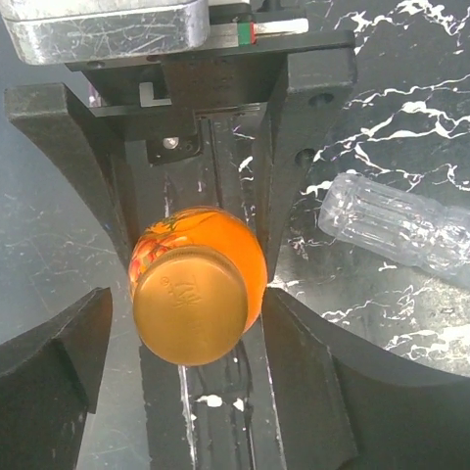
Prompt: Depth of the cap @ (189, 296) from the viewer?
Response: Roughly 14.3 centimetres from the viewpoint.

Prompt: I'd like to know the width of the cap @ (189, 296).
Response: About 3.8 centimetres, judging by the image.

